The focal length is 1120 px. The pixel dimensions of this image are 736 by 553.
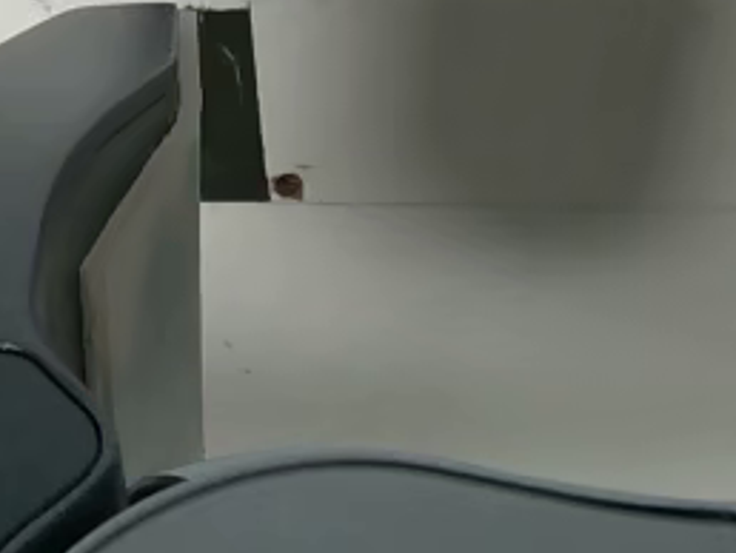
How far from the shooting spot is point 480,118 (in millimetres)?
265

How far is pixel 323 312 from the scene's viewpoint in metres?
0.304

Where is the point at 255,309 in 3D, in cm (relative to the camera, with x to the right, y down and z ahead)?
(-3.1, 0.9, 30.3)

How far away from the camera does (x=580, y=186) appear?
0.278 m

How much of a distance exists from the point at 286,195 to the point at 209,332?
5.2cm

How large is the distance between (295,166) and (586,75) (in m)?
0.070

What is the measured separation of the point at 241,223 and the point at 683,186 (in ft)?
0.346

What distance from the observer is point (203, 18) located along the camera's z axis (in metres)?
0.247

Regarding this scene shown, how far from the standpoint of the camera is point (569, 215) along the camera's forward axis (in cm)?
28.4

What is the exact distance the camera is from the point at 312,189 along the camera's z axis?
278mm

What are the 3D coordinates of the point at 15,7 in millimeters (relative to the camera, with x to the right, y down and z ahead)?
(-81, -62, 244)

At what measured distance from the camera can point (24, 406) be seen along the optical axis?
69 millimetres

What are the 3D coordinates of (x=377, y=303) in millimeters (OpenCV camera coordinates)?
(2, 7, 302)

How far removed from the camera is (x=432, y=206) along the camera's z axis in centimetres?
28.2

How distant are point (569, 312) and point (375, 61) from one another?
0.089 metres

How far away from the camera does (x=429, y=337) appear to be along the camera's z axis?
30.9 cm
